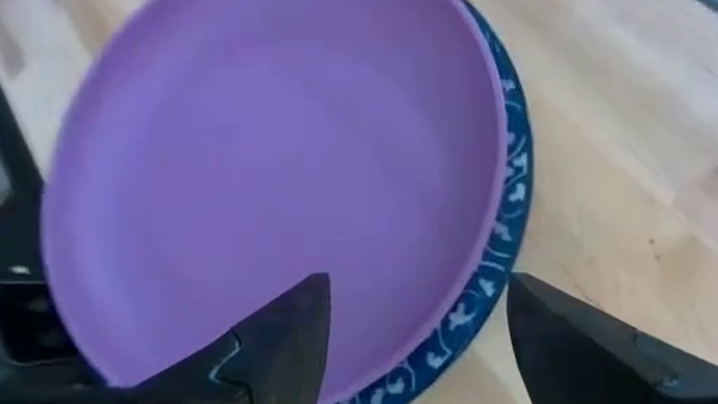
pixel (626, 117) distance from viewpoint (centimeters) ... 17.7
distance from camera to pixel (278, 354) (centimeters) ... 6.8
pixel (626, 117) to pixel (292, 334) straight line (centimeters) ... 16.6
